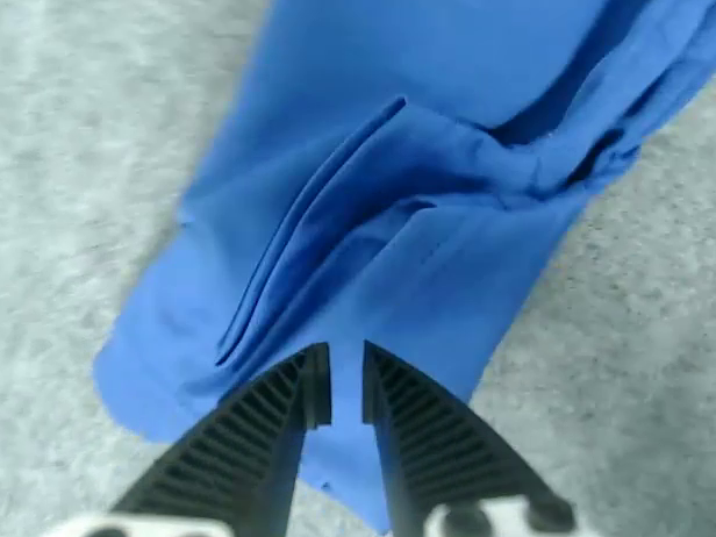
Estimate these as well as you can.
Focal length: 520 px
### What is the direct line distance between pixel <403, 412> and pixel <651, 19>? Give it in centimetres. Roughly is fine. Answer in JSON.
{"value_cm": 14}

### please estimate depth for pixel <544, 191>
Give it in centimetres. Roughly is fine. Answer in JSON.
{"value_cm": 16}

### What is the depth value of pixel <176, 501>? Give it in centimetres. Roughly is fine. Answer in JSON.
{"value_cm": 8}

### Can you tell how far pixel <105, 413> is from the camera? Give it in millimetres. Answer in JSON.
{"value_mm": 225}

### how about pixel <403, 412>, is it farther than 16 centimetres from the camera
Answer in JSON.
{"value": false}

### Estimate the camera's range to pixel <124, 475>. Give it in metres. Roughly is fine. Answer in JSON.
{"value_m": 0.23}

